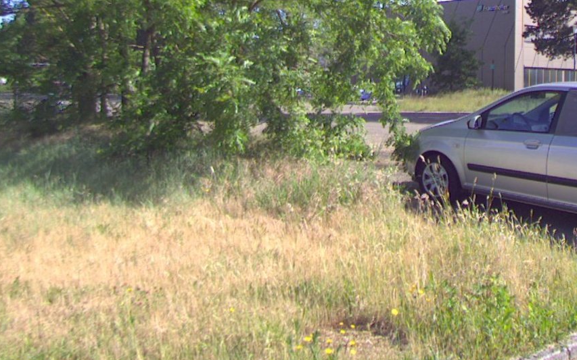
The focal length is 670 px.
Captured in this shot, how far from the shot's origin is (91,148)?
9288 mm

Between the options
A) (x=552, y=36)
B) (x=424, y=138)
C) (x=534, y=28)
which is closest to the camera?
(x=424, y=138)

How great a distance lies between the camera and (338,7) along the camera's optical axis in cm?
868

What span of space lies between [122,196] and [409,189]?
11.3ft

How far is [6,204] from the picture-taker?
278 inches

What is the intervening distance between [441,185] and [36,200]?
14.3 feet

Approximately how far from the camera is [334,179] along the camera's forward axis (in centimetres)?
711

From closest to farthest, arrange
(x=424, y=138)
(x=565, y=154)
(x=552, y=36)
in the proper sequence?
(x=565, y=154)
(x=424, y=138)
(x=552, y=36)

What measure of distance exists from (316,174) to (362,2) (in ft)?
7.18

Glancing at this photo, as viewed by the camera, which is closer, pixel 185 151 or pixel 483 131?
pixel 483 131

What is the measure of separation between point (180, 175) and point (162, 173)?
0.29 metres

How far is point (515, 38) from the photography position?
203 feet

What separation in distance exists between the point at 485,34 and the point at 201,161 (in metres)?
61.2

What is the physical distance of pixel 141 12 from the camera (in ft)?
23.8

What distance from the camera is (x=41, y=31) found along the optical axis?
13.1 meters

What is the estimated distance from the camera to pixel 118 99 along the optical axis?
10749mm

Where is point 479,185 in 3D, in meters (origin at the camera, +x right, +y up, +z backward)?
(2.14, -0.06, -7.40)

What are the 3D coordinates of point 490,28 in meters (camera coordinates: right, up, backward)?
(20.11, 14.41, -64.05)

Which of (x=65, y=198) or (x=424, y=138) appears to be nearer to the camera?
(x=65, y=198)

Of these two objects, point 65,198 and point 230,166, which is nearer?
point 65,198

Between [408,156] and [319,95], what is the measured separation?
2.10m

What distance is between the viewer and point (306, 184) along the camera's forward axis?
7.51 m

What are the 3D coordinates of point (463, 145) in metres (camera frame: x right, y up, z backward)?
(1.99, 0.37, -7.48)
